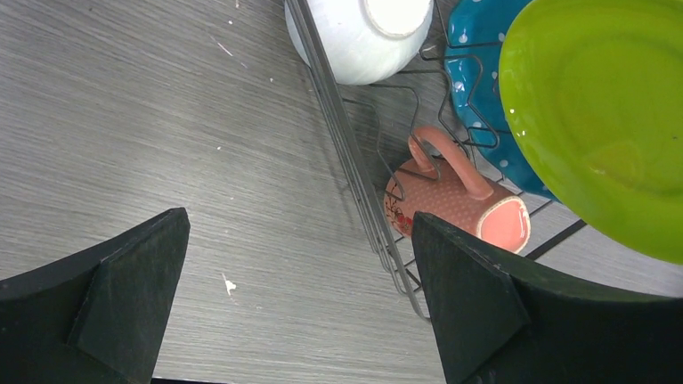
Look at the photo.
How far is the blue dotted plate at (485, 24) laterally from where the fingertips are? Tell me briefly.
Answer: Looks like 0.158 m to the right.
Would you say the upside-down white bowl at (364, 14) is left or right of the gripper? Tell me briefly.
Answer: Hmm, right.
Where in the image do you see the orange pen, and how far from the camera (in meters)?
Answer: This photo doesn't show any orange pen.
Where in the image can you see a pink mug?
Answer: (452, 197)
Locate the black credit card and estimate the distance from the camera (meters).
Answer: There isn't a black credit card in this view.
